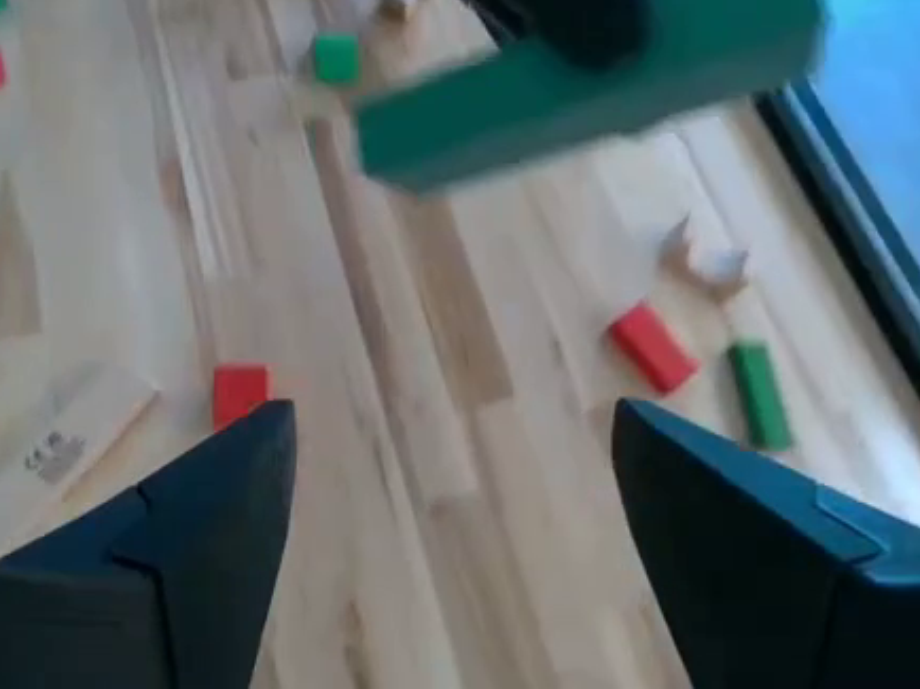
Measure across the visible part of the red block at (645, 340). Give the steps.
True size ≈ 5.9 cm
Opposite edges: (623, 314), (680, 382)
Apparent size = √((680 - 623)² + (382 - 314)²) = 89 px
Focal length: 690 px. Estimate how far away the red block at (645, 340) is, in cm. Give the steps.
Depth = focal length · true size / apparent size = 690 · 5.9 / 89 = 45.7 cm
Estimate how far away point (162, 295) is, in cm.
41.7
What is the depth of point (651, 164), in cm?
55.9
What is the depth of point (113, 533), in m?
0.064
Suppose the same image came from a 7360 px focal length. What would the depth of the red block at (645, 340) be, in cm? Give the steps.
Depth = focal length · true size / apparent size = 7360 · 5.9 / 89 = 487.9 cm
